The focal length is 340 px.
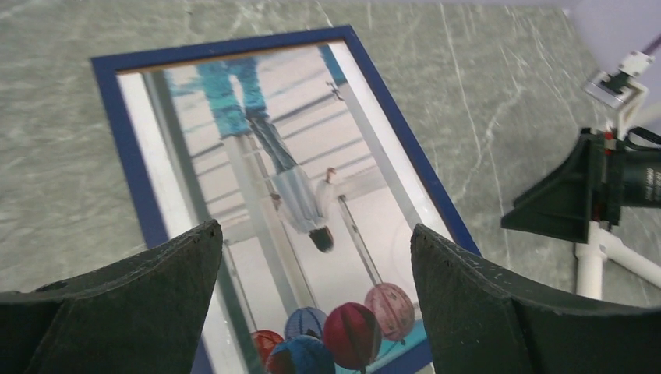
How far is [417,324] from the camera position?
359 mm

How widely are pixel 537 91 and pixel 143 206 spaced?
637 millimetres

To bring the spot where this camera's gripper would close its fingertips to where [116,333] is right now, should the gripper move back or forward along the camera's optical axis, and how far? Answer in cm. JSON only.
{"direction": "back", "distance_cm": 7.4}

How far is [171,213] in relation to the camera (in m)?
0.333

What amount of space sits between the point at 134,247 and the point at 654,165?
488 millimetres

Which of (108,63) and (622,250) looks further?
(622,250)

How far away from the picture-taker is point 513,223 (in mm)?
359

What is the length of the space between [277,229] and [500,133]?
0.384m

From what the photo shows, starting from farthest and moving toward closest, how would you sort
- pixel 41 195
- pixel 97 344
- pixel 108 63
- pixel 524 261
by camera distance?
pixel 524 261 → pixel 108 63 → pixel 41 195 → pixel 97 344

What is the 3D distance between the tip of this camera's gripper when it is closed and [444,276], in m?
0.062

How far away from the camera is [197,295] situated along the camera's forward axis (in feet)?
0.396

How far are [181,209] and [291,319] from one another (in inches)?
6.07

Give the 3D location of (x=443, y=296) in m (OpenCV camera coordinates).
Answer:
(0.036, 0.034, 0.105)

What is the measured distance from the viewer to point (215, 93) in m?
0.400

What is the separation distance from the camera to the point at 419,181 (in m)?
0.431

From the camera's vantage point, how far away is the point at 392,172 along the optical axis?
0.425 meters

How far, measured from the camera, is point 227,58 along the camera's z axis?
425 mm

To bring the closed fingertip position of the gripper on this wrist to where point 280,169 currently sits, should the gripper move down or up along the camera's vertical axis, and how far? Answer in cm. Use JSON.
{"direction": "up", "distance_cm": 4.0}

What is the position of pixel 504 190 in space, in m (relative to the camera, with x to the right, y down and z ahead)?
(0.250, 0.002, 0.478)

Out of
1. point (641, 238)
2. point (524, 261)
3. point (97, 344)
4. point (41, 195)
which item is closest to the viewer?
point (97, 344)

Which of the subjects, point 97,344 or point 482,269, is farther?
point 482,269

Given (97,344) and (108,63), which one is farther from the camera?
(108,63)

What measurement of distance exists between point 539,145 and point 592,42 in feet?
1.211

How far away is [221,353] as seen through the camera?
299mm

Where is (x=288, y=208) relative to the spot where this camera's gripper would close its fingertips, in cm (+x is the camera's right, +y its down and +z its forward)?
(-3.9, 0.4, 22.0)

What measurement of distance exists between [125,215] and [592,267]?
560mm

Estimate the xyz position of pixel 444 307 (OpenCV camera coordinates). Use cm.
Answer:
(3.6, 3.7, 10.4)
